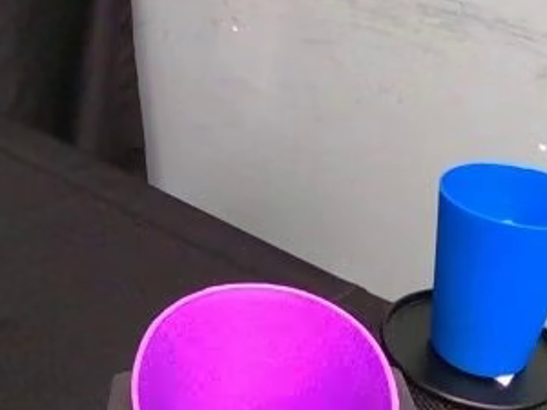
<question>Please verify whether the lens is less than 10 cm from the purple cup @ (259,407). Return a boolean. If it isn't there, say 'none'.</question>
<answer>false</answer>
